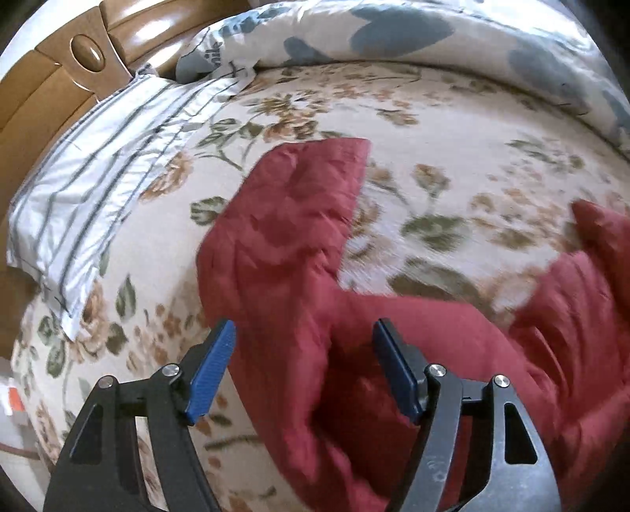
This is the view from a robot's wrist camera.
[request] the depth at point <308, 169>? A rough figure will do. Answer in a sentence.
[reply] The camera sees point <308, 169> at a depth of 7 inches.
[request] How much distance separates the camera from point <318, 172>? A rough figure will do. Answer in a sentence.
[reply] The camera is separated from point <318, 172> by 6 inches.
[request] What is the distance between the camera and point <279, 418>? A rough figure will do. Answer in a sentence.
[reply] Point <279, 418> has a depth from the camera of 3 inches.
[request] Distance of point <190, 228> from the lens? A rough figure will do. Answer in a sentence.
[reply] In this image, the depth of point <190, 228> is roughly 10 inches.
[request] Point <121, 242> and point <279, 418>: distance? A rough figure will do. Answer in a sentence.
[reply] Point <279, 418> lies at a distance from point <121, 242> of about 14 inches.
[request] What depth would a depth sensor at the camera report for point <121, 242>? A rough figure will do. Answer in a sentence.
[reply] From the viewpoint of this photo, point <121, 242> is 12 inches away.
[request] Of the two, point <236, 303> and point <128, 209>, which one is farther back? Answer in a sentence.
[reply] Measured from the camera, the farther of point <236, 303> and point <128, 209> is point <128, 209>.
